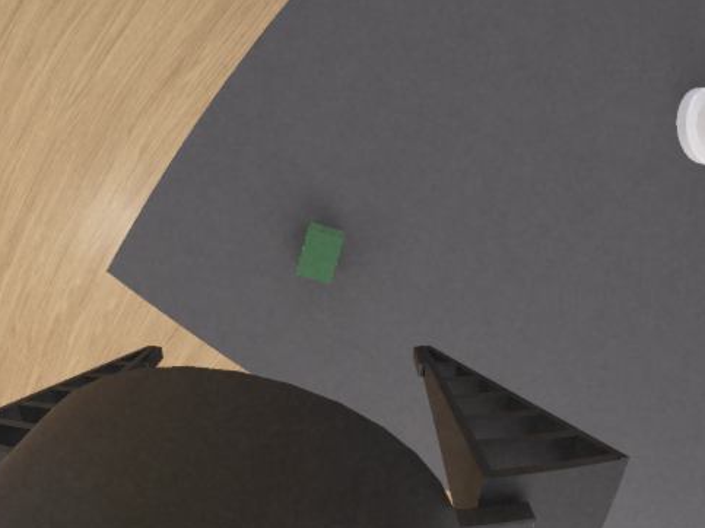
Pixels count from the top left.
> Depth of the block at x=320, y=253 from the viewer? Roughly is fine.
approx. 425 millimeters
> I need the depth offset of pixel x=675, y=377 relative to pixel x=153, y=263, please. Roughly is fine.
approx. 70 millimeters
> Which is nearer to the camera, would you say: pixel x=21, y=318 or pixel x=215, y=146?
pixel x=215, y=146
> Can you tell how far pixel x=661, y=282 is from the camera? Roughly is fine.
approx. 478 millimeters
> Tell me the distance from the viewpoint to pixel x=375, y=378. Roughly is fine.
approx. 495 millimeters
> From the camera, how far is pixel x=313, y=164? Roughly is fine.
approx. 428 millimeters
